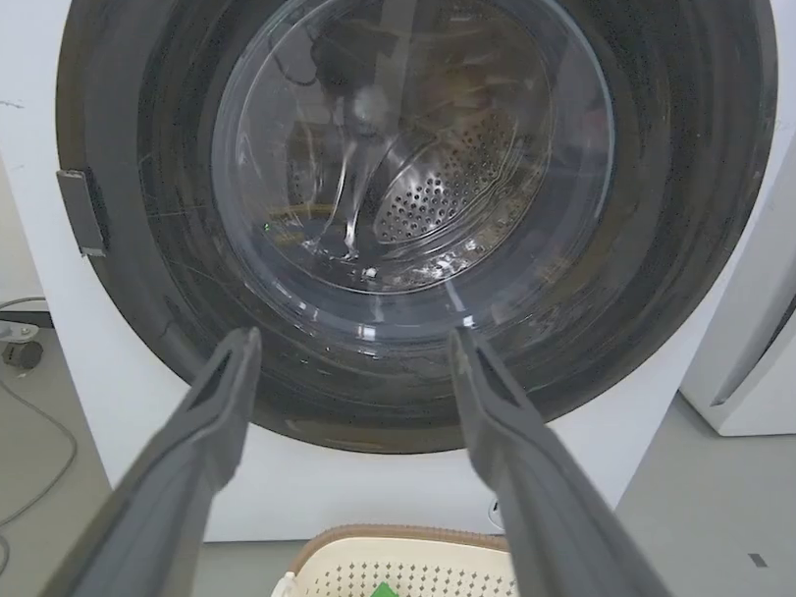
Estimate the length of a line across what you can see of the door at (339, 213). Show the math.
Physical size ≈ 48.8 cm
Opposite edges: (68, 213), (749, 213)
Size in the image = 749 − 68 = 681 px
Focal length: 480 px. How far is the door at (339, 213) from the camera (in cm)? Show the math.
Distance from the camera = focal length × physical size / size in the image = 480 × 48.8 / 681 = 34.4 cm
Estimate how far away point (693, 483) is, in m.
0.728
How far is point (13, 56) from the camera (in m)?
0.311
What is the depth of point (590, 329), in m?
0.403
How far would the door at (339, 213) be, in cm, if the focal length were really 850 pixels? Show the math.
Distance from the camera = focal length × physical size / size in the image = 850 × 48.8 / 681 = 60.9 cm
